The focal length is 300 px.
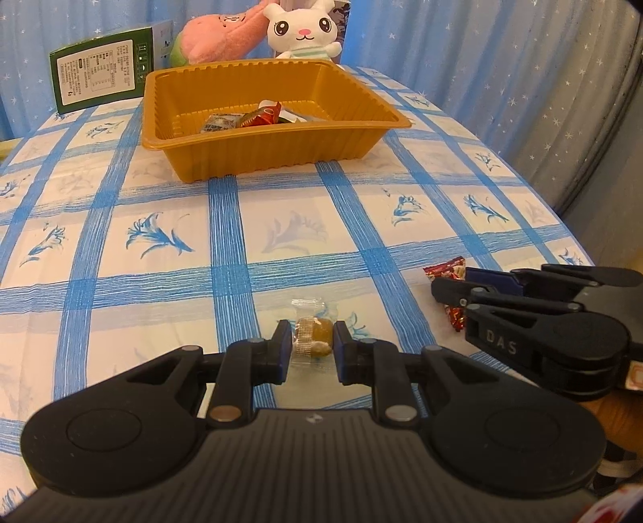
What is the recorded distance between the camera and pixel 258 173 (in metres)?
0.29

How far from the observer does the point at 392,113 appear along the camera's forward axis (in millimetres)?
308

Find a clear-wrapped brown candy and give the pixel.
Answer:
[316, 342]

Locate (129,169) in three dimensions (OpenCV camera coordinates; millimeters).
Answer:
(-198, -92, 270)

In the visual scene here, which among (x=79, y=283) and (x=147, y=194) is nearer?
(x=79, y=283)

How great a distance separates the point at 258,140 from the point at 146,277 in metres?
0.15

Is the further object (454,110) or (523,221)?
(454,110)

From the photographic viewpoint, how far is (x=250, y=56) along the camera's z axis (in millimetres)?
573

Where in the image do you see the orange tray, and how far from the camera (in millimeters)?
(277, 155), 281 millimeters

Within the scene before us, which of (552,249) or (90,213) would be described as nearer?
(90,213)

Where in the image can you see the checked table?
(121, 225)

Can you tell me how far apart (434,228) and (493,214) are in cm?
11.0

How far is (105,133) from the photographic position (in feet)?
1.01

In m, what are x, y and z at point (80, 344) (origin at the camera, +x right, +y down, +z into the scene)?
(-0.155, 0.060, 0.148)

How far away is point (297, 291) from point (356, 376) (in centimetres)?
11.7

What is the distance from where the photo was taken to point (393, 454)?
0.155 ft

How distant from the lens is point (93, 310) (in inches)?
6.56

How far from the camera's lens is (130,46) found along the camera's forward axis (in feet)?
1.07

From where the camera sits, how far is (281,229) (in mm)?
246

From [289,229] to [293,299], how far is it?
0.07 meters
